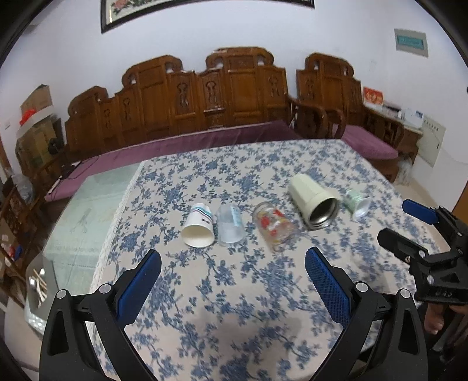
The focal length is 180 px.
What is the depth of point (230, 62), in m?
1.077
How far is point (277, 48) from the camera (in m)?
1.031
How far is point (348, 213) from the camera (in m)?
0.420
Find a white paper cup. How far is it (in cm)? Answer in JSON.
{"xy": [197, 233], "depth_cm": 36.8}
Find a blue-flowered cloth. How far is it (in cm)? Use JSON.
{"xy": [242, 312], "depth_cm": 27.1}
